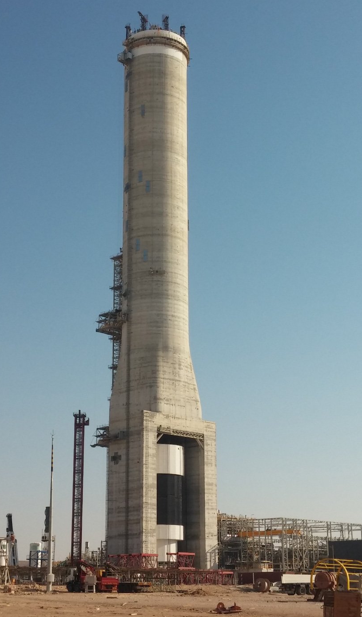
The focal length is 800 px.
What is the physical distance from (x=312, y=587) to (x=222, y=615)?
680 centimetres

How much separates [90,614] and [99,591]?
87.8ft

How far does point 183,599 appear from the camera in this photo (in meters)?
59.1

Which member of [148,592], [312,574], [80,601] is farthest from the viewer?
[148,592]

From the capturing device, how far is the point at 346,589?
126ft

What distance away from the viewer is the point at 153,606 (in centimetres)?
5075

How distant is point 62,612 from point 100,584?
83.7 feet

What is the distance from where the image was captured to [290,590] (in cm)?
7066

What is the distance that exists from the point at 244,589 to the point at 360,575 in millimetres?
38131

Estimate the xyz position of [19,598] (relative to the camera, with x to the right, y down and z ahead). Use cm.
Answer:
(-1159, 2073, 5720)

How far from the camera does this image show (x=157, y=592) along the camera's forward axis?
234ft

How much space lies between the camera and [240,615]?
43177 millimetres

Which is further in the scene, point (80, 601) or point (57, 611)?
point (80, 601)

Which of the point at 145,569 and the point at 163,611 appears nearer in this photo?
the point at 163,611

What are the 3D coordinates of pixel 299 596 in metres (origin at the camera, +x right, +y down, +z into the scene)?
(10.06, 24.38, 67.66)

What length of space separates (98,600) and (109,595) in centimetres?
789

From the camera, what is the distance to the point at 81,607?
160 ft

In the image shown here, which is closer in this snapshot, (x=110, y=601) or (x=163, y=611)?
(x=163, y=611)

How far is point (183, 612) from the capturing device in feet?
149

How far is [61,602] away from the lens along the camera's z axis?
5319 centimetres

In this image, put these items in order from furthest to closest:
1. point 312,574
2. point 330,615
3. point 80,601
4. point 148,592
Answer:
point 148,592, point 80,601, point 312,574, point 330,615

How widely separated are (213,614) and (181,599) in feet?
53.9

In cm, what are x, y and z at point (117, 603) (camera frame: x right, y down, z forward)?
(-424, 1982, 5369)
